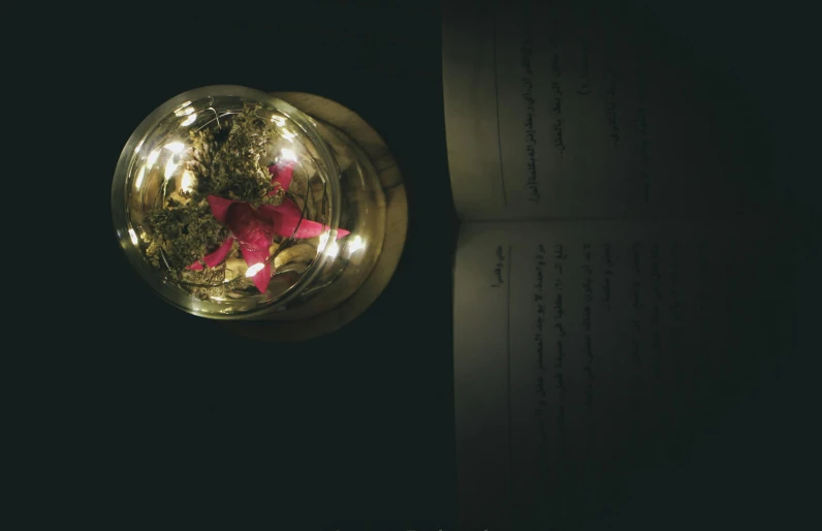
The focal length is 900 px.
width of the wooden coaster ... 4.0 in
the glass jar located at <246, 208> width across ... 3.9 in
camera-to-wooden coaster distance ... 16.7 in
